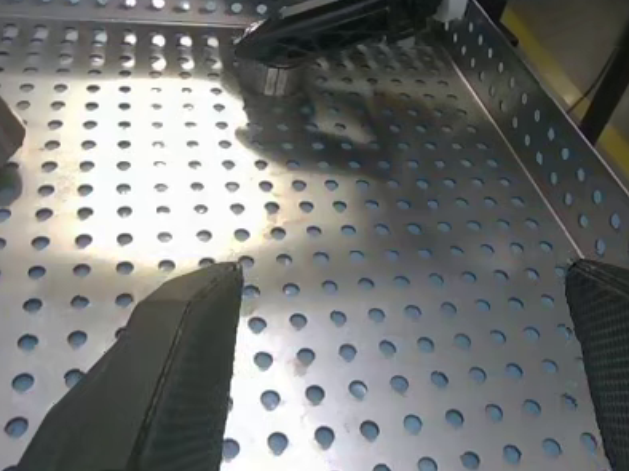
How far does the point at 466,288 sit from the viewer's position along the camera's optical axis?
246mm

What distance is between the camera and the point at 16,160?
0.853 ft

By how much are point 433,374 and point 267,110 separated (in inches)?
6.22

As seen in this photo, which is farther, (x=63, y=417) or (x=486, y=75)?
(x=486, y=75)

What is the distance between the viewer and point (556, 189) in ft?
0.952

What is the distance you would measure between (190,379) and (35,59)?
0.916ft

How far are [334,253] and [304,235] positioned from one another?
1.5cm

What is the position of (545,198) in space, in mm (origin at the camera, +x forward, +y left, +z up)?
(295, -110, 17)

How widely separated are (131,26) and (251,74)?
0.075 m

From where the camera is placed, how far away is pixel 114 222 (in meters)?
0.245

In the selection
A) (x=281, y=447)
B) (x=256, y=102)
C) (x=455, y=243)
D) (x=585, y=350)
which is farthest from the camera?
(x=256, y=102)

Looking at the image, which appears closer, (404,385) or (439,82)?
(404,385)

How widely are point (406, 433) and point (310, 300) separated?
6.0cm

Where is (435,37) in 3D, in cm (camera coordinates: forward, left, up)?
(39.6, -7.7, 12.7)

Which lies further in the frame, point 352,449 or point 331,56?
point 331,56

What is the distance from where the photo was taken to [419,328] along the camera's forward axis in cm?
22.8

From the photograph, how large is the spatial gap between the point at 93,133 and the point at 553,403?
217 millimetres

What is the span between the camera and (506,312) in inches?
9.41

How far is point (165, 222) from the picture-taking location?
0.816 ft

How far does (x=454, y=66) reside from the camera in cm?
37.4

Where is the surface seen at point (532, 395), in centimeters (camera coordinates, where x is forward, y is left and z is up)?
(21.4, -7.6, -5.6)

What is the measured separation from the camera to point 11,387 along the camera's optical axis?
191 mm

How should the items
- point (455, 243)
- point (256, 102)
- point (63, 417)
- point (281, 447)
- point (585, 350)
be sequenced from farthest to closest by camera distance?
1. point (256, 102)
2. point (455, 243)
3. point (281, 447)
4. point (585, 350)
5. point (63, 417)
